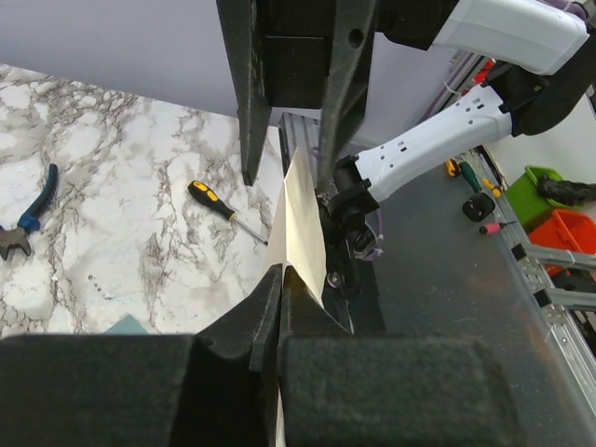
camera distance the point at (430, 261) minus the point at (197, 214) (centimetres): 13.2
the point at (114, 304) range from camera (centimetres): 43.7
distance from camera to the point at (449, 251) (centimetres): 72.7
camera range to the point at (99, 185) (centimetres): 52.4
